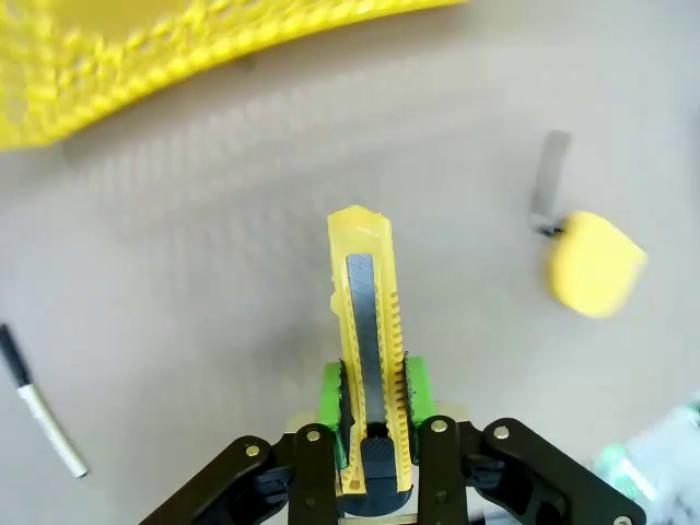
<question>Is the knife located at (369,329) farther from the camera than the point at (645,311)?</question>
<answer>no</answer>
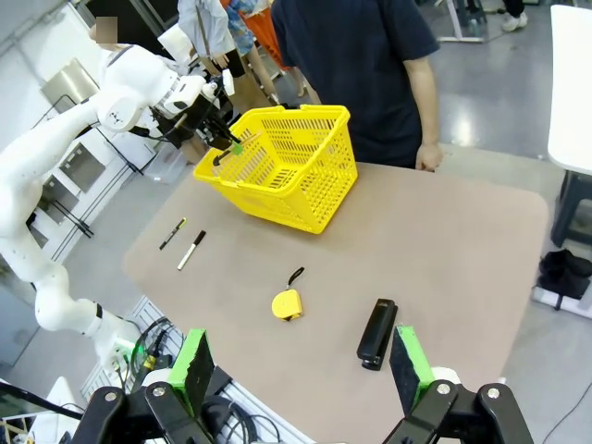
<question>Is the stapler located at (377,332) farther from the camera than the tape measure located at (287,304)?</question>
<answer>no</answer>
